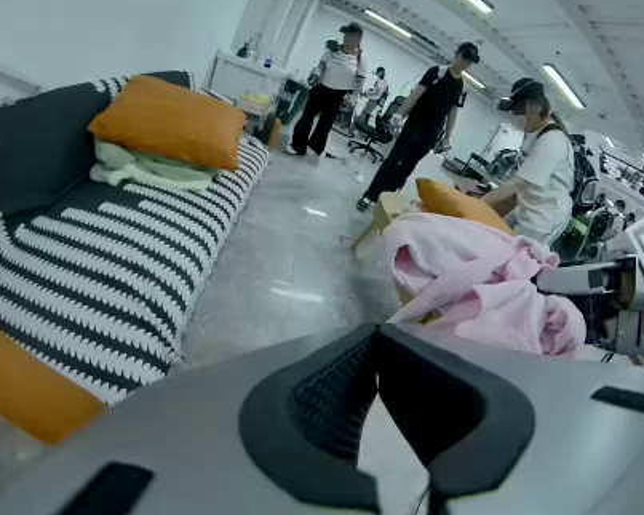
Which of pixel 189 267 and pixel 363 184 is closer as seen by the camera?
pixel 189 267

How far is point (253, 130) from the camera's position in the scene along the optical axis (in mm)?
1362

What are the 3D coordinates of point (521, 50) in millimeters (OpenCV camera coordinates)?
(3325, -3515, 2242)

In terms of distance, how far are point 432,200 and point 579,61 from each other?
13.911 feet

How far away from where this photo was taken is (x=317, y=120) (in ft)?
8.12

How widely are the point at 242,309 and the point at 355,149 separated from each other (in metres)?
3.06

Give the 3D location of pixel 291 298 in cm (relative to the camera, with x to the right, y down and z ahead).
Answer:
(-14.4, 19.3, 117.2)

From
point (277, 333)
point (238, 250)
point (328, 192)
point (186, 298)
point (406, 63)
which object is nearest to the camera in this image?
point (186, 298)

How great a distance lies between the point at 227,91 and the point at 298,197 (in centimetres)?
98.8

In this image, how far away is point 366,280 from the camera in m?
1.42

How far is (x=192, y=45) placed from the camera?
1044 millimetres

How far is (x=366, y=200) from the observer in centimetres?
204.9

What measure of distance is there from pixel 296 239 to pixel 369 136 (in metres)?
2.61

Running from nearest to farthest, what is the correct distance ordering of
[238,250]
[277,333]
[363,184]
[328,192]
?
1. [277,333]
2. [238,250]
3. [328,192]
4. [363,184]

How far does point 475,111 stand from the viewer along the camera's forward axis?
12.983 feet

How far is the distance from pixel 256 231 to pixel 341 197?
0.97m

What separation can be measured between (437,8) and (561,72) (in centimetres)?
251.4

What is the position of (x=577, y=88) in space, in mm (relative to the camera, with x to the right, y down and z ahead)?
(4368, -2810, 2018)

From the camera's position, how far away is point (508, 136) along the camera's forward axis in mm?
3665

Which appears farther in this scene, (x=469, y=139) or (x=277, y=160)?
(x=469, y=139)

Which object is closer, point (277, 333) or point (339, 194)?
point (277, 333)

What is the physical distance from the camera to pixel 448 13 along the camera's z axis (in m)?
2.42

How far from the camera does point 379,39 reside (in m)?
3.73
